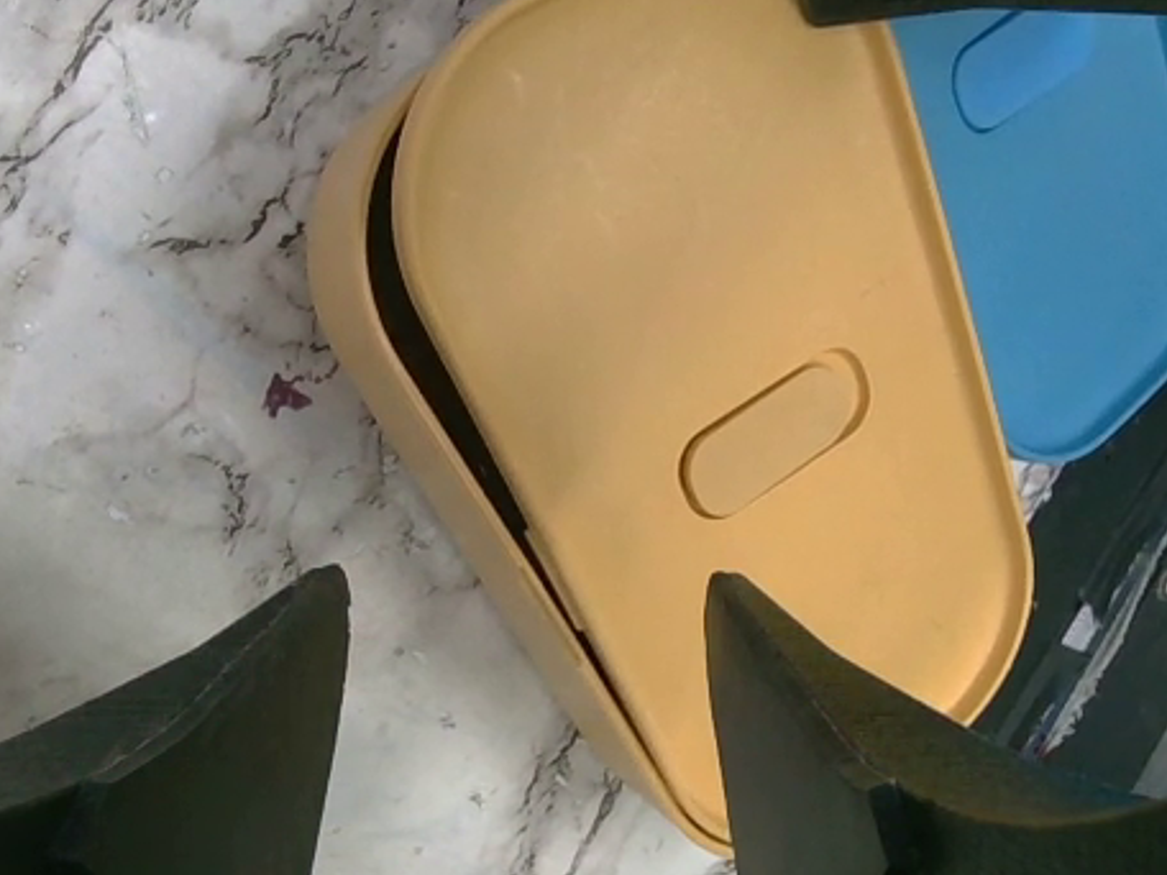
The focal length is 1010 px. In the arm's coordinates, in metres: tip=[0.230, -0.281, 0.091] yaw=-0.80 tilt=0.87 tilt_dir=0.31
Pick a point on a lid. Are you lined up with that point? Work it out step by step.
Lid: pixel (679, 264)
Going straight down, the gripper lands at: (371, 517)
Error right in the image ≈ 0.042 m
Error up in the image ≈ 0.051 m
Image right, in the arm's axes = (cos(yaw), sin(yaw)) = (cos(-0.80), sin(-0.80)) = (0.697, -0.717)
Image up, in the arm's axes = (-sin(yaw), cos(yaw)) = (0.717, 0.697)
Move = error right · image right + error up · image up = 0.042 · (0.697, -0.717) + 0.051 · (0.717, 0.697) = (0.066, 0.005) m
Target = tip + move = (0.230, -0.281) + (0.066, 0.005) = (0.296, -0.276) m
Distance to move = √(0.066² + 0.005²) = 0.066 m
Lined up (within 0.02 m)? 0.066 ≥ 0.02, so no
